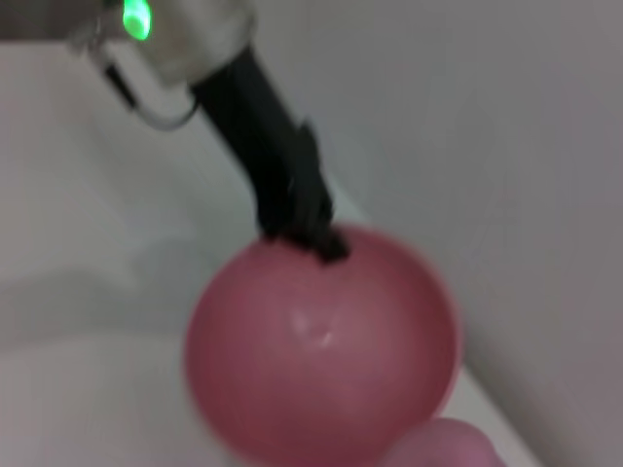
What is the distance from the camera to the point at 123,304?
0.459 m

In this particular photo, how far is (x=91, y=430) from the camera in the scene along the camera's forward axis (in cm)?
39.0

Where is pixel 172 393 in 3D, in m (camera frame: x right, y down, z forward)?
(-0.103, 0.113, 0.422)

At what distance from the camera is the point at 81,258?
0.478 meters

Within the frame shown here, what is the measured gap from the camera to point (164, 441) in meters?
0.397

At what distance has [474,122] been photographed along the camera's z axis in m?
0.483

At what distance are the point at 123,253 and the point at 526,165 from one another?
0.327 meters

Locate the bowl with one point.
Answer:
(321, 344)

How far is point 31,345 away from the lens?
1.372 ft

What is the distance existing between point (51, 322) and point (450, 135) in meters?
0.351

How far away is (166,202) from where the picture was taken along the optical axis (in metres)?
0.546

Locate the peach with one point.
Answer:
(443, 447)

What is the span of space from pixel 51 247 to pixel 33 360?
10.2 centimetres

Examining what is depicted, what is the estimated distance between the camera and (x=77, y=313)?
1.457 ft

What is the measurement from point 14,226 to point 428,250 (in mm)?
359

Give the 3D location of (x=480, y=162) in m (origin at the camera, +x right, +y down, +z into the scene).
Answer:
(0.133, -0.059, 0.487)
